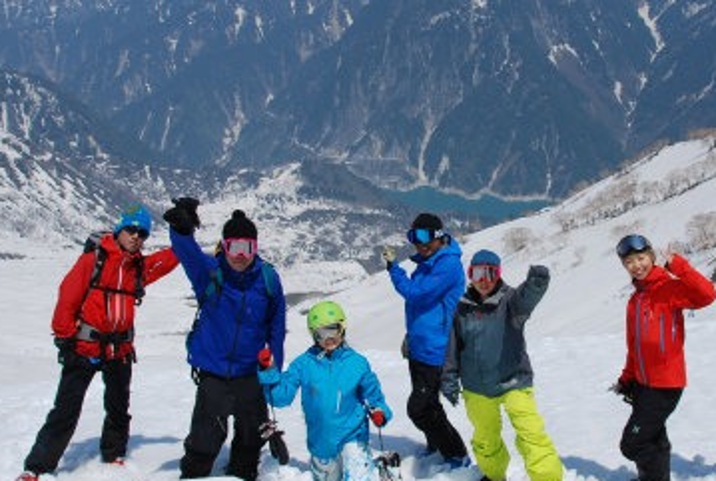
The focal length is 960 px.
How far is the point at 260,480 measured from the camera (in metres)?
9.84

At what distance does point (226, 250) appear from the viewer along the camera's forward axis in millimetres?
9426

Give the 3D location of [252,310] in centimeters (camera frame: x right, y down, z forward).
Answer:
(-103, 68, 970)

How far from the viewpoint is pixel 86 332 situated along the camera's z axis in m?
10.5

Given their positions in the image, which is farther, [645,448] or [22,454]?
[22,454]

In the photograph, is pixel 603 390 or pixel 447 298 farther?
pixel 603 390

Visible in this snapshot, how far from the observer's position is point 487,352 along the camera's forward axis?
889 centimetres

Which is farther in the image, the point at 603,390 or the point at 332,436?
the point at 603,390

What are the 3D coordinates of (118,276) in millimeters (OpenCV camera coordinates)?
(-2506, 372, 10537)

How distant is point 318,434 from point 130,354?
2.45 m

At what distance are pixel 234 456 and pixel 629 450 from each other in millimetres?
3922

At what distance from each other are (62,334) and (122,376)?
0.87 meters

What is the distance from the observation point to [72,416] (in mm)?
10475

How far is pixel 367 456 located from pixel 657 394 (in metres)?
2.92

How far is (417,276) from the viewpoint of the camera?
403 inches

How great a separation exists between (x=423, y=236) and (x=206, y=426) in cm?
286

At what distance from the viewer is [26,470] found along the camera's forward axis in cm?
1057

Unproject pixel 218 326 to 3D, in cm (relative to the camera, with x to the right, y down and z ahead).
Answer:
(-135, 84, 969)

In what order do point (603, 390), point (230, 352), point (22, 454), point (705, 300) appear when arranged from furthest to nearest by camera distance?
point (603, 390), point (22, 454), point (230, 352), point (705, 300)

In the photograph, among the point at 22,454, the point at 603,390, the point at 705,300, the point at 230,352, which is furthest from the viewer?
the point at 603,390

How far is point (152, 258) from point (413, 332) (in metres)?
2.89

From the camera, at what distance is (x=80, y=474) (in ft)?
35.9

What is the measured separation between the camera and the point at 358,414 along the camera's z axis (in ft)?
32.2
